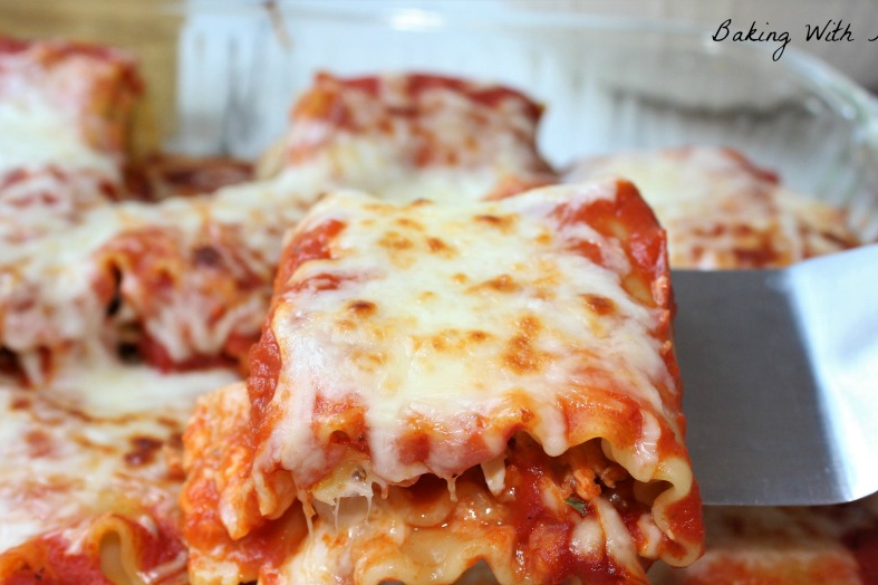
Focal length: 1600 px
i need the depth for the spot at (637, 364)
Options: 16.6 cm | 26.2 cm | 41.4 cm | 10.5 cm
26.2 cm
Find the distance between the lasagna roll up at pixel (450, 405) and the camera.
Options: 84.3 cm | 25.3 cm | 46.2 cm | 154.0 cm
25.3 cm
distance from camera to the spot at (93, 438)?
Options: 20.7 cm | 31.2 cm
31.2 cm
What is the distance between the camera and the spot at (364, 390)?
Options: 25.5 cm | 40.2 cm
25.5 cm
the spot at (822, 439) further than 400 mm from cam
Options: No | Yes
No
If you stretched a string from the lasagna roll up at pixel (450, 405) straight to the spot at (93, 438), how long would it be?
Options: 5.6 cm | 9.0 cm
9.0 cm
